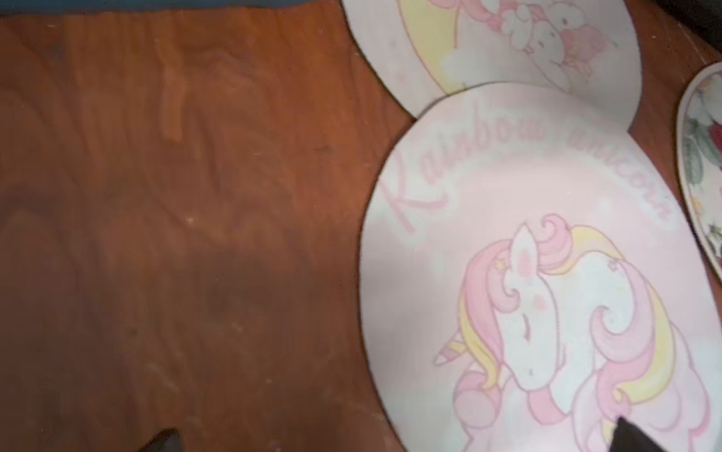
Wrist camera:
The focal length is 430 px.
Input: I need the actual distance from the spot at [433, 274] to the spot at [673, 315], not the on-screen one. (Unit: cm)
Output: ~12.4 cm
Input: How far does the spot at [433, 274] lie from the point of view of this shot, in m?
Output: ~0.165 m
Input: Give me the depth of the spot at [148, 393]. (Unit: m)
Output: ~0.133 m
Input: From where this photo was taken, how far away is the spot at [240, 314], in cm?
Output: ~14.4 cm
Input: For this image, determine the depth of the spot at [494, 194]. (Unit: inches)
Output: ~7.2 in
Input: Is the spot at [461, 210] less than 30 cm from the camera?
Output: yes
